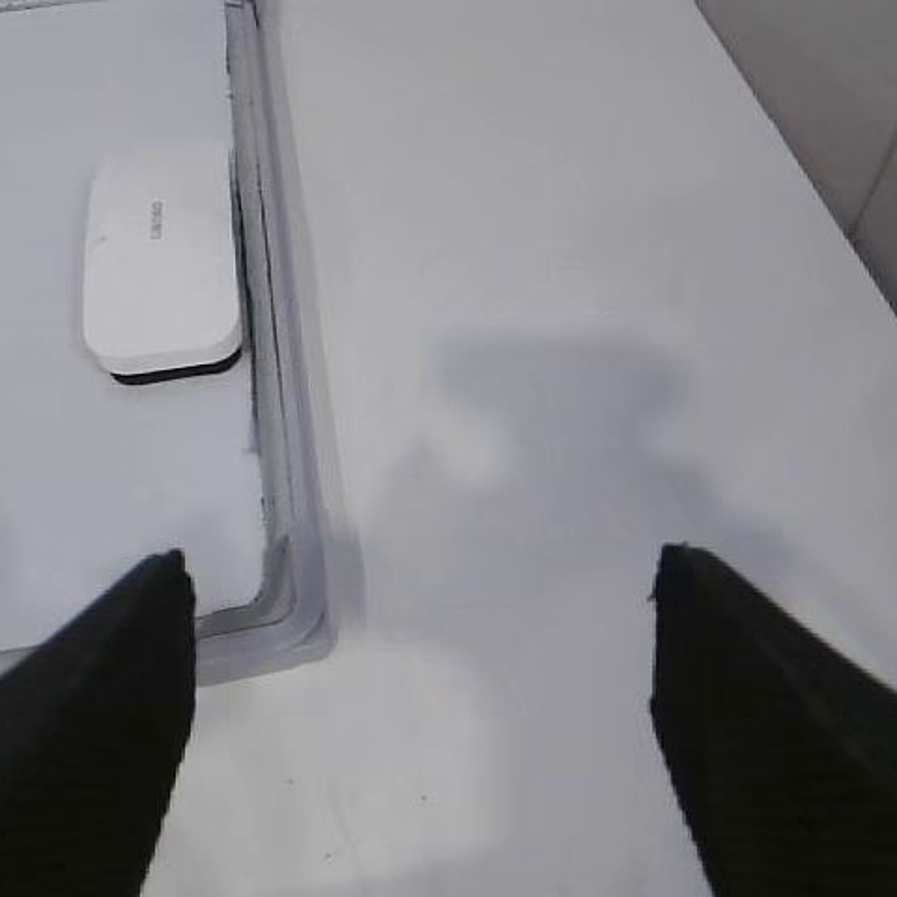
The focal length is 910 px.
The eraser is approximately 6.4 centimeters in width.
